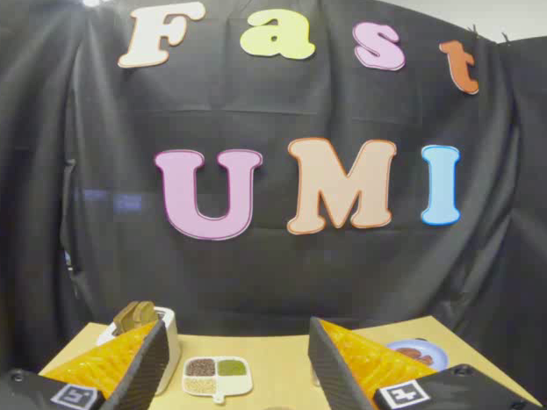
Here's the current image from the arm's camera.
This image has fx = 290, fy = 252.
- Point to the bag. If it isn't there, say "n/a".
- n/a
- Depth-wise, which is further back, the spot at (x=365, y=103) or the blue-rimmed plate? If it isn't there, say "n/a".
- the spot at (x=365, y=103)
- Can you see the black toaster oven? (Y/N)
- N
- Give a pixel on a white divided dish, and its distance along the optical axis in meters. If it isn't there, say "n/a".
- (x=217, y=377), 0.515m
